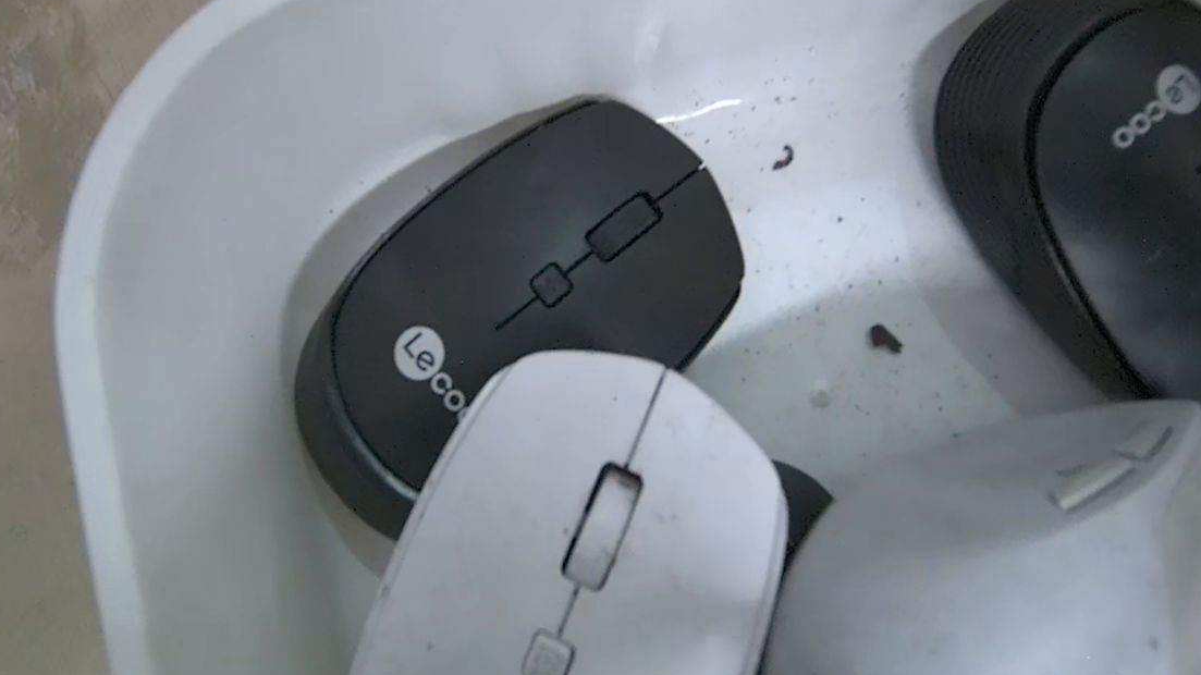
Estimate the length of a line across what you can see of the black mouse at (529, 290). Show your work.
True size ≈ 9.2 cm
Opposite edges: (297, 426), (714, 183)
Size in the image = sqrt((714 - 297)^2 + (426 - 183)^2) = 483 px
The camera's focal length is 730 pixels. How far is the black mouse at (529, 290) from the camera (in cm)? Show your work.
Distance = focal length * true size / size in the image = 730 * 9.2 / 483 = 13.9 cm
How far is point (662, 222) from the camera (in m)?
0.14
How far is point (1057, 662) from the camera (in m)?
0.11
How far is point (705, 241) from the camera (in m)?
0.14
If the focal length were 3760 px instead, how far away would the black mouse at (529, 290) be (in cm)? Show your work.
Distance = focal length * true size / size in the image = 3760 * 9.2 / 483 = 71.6 cm
